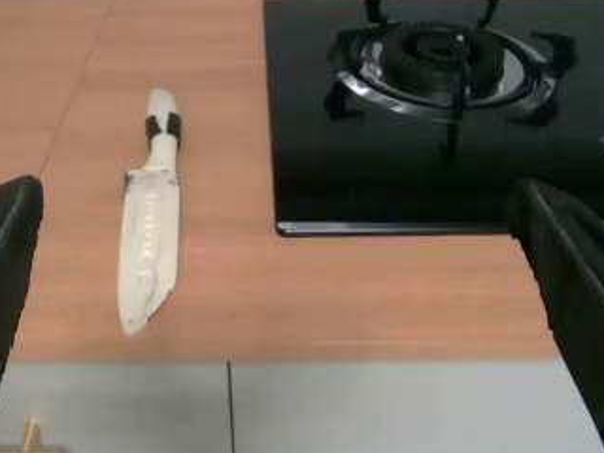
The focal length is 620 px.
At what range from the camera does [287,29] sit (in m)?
0.651

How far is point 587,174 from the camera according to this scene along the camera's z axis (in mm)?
508

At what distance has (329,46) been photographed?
625 millimetres

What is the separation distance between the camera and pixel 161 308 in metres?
0.385

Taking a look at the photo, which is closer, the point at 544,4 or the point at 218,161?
the point at 218,161

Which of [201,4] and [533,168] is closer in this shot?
[533,168]

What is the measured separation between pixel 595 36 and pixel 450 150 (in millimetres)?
278

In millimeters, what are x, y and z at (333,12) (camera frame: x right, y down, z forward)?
(33, -238, 684)

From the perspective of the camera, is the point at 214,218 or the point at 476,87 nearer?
the point at 214,218

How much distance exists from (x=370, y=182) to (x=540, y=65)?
10.25 inches

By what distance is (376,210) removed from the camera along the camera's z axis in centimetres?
45.8

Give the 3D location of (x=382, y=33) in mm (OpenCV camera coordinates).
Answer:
(83, -204, 655)

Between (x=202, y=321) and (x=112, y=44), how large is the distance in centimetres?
37.4

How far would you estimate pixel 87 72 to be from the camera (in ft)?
1.903

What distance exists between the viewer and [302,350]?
0.382 m

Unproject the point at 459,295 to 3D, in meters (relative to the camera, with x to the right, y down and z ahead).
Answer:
(0.099, 0.044, 0.409)

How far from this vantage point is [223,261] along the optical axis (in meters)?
0.412

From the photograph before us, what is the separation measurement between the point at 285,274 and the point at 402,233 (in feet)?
0.301

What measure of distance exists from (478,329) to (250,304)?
0.141 m

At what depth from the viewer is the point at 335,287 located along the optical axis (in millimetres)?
405

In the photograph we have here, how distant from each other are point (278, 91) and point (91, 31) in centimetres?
23.9
